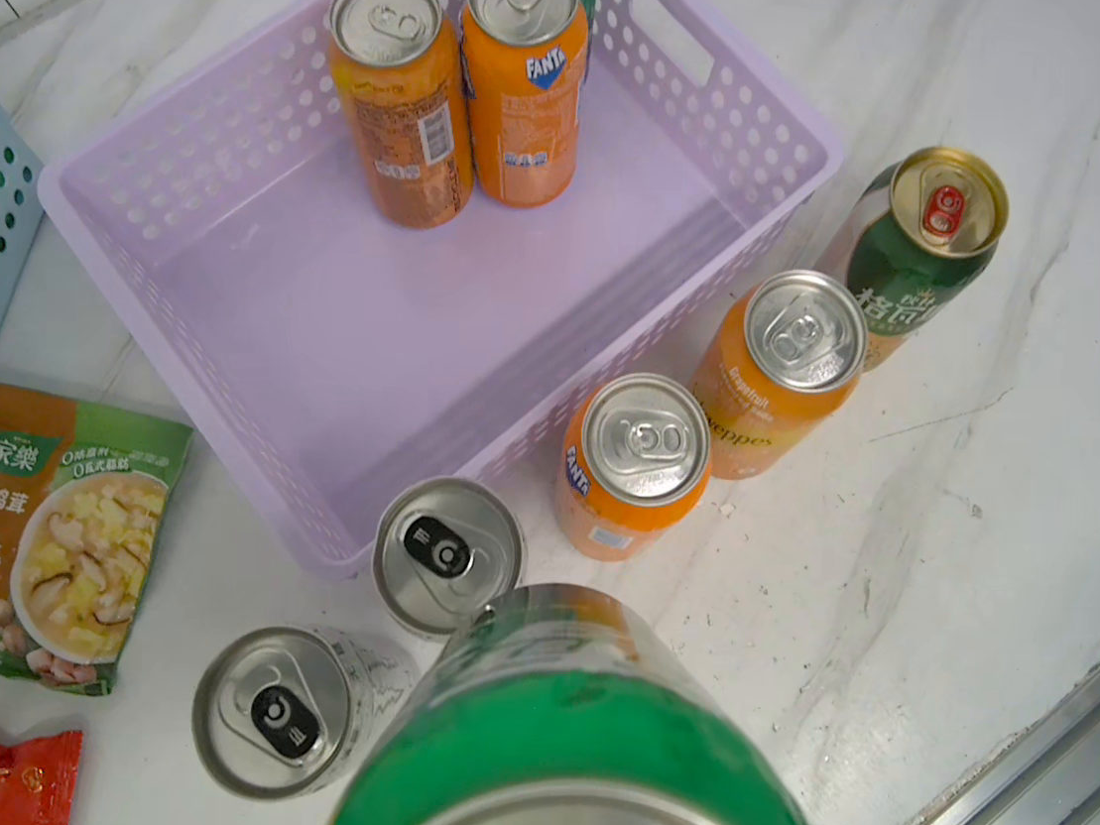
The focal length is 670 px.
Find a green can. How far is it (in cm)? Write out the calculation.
Pixel: (911, 249)
Edges: (863, 196), (953, 297)
Apparent span = sqrt((953 - 863)^2 + (297 - 196)^2) = 135 px
True span ≈ 6.0 cm
Distance = focal length * true span / apparent span = 670 * 6.0 / 135 = 29.8 cm
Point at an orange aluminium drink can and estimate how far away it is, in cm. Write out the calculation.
Pixel: (527, 30)
Edges: (466, 76), (583, 76)
Apparent span = 583 - 466 = 117 px
True span ≈ 5.9 cm
Distance = focal length * true span / apparent span = 670 * 5.9 / 117 = 33.8 cm
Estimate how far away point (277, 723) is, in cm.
22.5
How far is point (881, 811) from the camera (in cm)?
35.7
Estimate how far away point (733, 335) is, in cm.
29.3
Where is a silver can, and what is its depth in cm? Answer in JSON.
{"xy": [296, 695], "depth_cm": 22.6}
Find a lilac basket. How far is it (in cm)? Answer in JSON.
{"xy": [368, 357], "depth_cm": 39.8}
